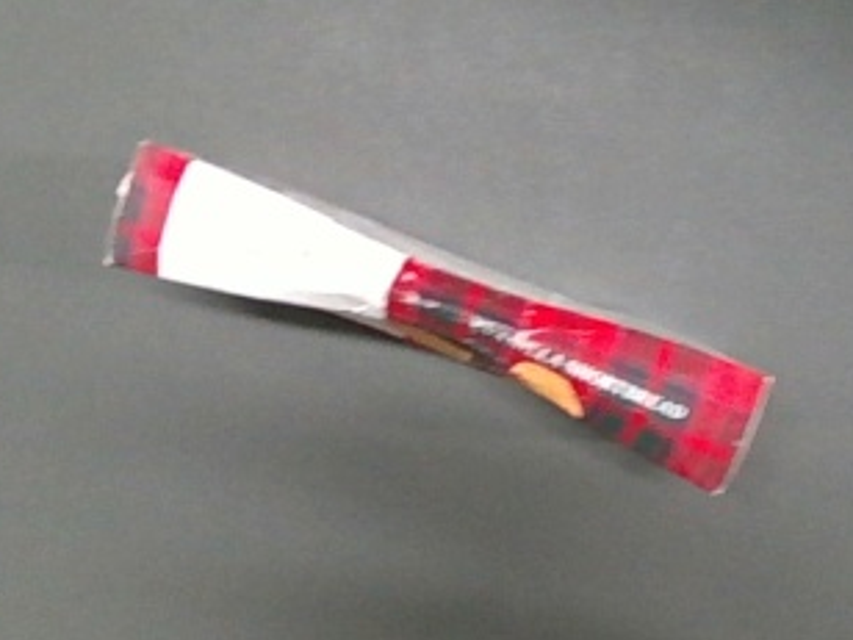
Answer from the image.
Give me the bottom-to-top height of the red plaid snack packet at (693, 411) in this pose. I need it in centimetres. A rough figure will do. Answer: I'd say 11 cm.
